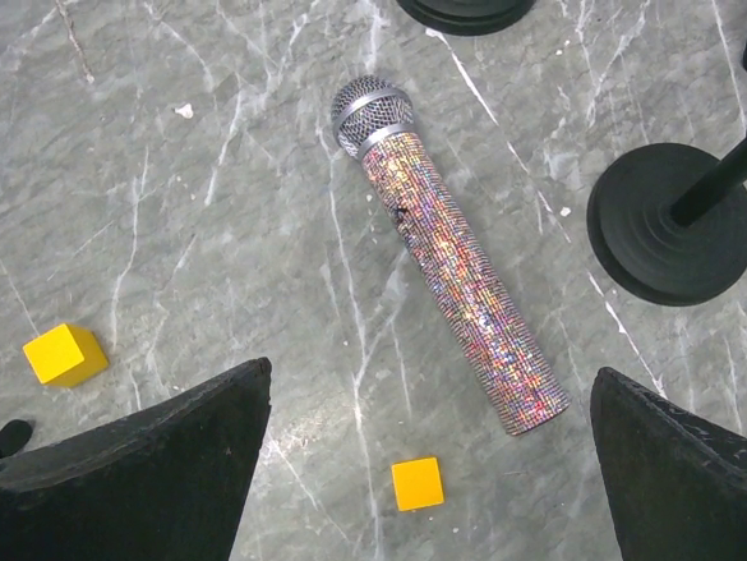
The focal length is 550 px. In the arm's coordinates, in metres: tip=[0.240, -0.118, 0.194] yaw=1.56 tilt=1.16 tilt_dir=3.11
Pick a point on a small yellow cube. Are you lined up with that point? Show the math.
Small yellow cube: pixel (64, 352)
Going straight down, the gripper lands at: (420, 423)
Gap right in the picture ≈ -0.196 m
Gap up in the picture ≈ 0.032 m
Picture right, in the arm's axes = (cos(yaw), sin(yaw)) = (cos(1.56), sin(1.56)) = (0.011, 1.000)
Picture up, in the arm's axes = (-sin(yaw), cos(yaw)) = (-1.000, 0.011)
Move = gap right × picture right + gap up × picture up = -0.196 × (0.011, 1.000) + 0.032 × (-1.000, 0.011) = (-0.034, -0.196) m
Target = tip + move = (0.240, -0.118) + (-0.034, -0.196) = (0.206, -0.314) m
Length of the move = √((-0.034)² + (-0.196)²) = 0.199 m
Lined up (within 0.02 m)? 0.199 ≥ 0.02, so no
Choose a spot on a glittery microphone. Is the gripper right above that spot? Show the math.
Glittery microphone: pixel (372, 105)
Going straight down, the gripper lands at: (420, 423)
Gap right in the picture ≈ -0.034 m
Gap up in the picture ≈ 0.175 m
Picture right, in the arm's axes = (cos(yaw), sin(yaw)) = (cos(1.56), sin(1.56)) = (0.011, 1.000)
Picture up, in the arm's axes = (-sin(yaw), cos(yaw)) = (-1.000, 0.011)
Move = gap right × picture right + gap up × picture up = -0.034 × (0.011, 1.000) + 0.175 × (-1.000, 0.011) = (-0.175, -0.032) m
Target = tip + move = (0.240, -0.118) + (-0.175, -0.032) = (0.065, -0.150) m
Length of the move = √((-0.175)² + (-0.032)²) = 0.178 m
Lined up (within 0.02 m)? 0.178 ≥ 0.02, so no
